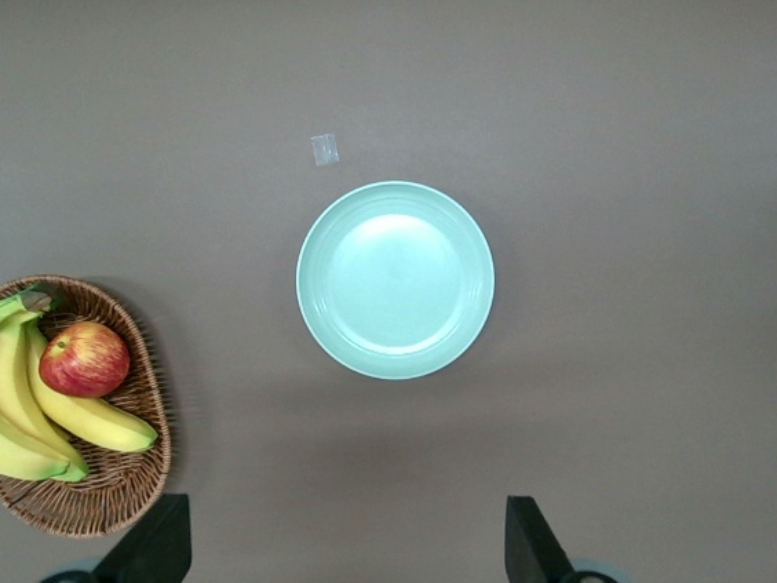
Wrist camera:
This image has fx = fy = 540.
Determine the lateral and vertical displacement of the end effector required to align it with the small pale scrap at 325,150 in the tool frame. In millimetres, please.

left: 49 millimeters, up: 186 millimeters

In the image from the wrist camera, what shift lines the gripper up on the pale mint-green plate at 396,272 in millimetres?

right: 23 millimeters, up: 62 millimeters

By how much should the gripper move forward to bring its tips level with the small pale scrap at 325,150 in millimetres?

400 millimeters

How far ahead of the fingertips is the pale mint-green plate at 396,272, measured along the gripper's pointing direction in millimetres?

395 millimeters

